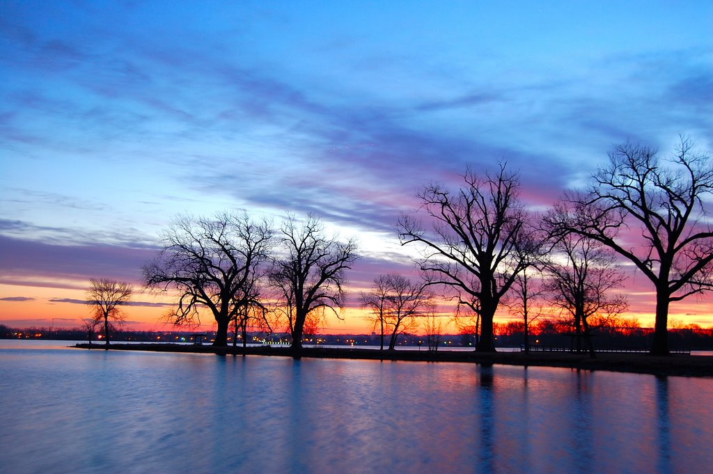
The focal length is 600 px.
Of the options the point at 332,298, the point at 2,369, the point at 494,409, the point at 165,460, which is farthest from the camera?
the point at 332,298

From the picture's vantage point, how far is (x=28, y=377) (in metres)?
34.7

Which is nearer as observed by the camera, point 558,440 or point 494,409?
point 558,440

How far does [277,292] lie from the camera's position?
227 ft

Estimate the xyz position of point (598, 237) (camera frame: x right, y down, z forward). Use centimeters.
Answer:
(1786, 5, 4447)

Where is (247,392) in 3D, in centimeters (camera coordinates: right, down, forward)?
(-489, 699, 2702)

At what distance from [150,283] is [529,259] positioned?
41.6 m

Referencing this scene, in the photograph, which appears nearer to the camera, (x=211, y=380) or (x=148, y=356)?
(x=211, y=380)

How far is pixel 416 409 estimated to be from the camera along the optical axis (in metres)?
22.1

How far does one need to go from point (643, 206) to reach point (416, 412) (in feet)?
98.9

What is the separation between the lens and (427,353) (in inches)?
2274

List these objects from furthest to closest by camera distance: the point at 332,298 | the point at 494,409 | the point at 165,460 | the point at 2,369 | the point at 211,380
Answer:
the point at 332,298 → the point at 2,369 → the point at 211,380 → the point at 494,409 → the point at 165,460

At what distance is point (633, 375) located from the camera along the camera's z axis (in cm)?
3656

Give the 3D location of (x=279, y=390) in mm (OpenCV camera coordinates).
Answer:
(-3608, 7183, 28250)

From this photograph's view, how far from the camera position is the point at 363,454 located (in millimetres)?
14719

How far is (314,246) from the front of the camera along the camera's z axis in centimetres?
6681

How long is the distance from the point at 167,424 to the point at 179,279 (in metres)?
52.3

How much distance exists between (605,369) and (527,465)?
1188 inches

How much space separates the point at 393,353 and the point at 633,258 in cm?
2454

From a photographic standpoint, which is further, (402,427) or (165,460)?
(402,427)

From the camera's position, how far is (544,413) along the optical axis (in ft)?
69.9

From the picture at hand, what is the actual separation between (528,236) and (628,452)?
136ft

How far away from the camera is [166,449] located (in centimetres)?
1538
